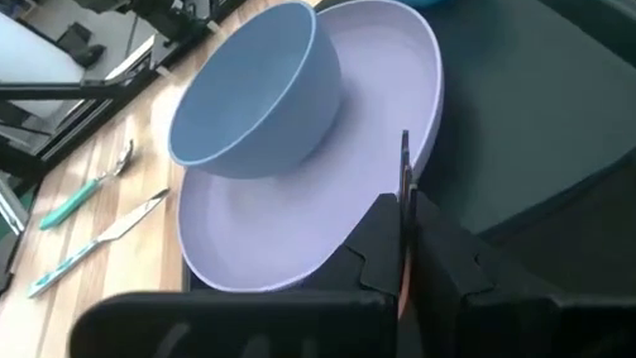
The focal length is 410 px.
**Question:** How much jaw opening does the bowl seen at (262, 135) require?
[a] 22 centimeters
[b] 7 centimeters
[c] 42 centimeters
[d] 12 centimeters
**Answer:** d

